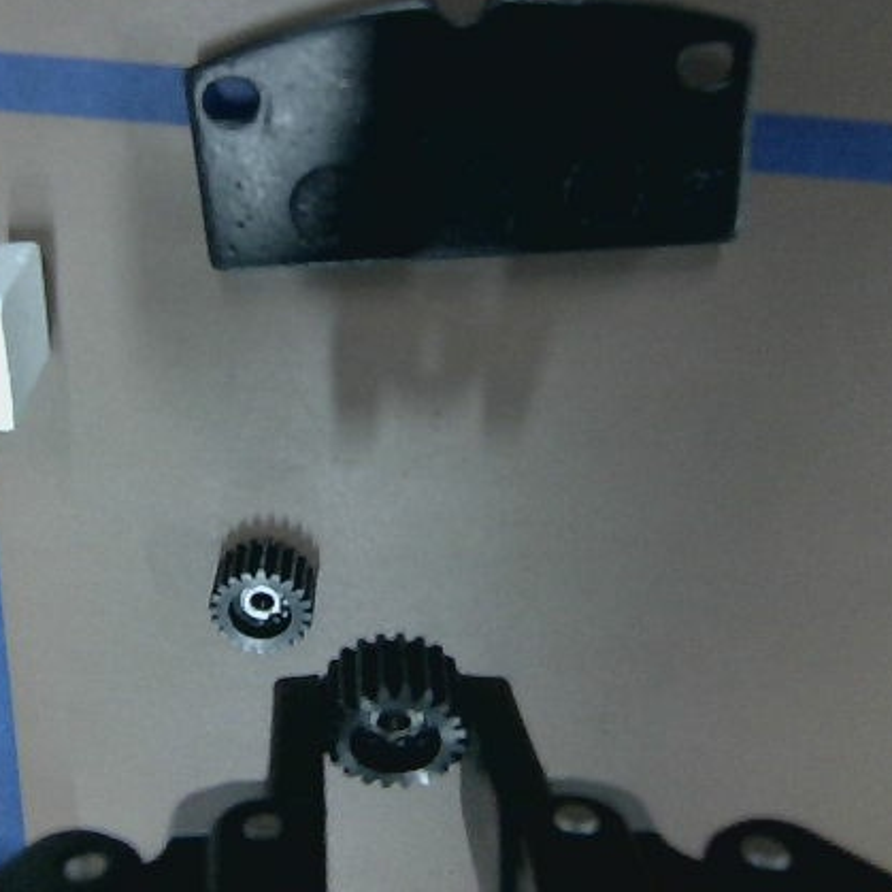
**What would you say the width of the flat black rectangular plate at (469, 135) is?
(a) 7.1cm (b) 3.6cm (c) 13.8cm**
b

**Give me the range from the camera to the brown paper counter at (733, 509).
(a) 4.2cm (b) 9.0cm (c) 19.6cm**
c

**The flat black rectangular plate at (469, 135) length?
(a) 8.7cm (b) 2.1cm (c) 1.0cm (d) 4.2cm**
a

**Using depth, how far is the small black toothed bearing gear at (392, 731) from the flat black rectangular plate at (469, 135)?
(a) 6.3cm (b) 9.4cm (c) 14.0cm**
b

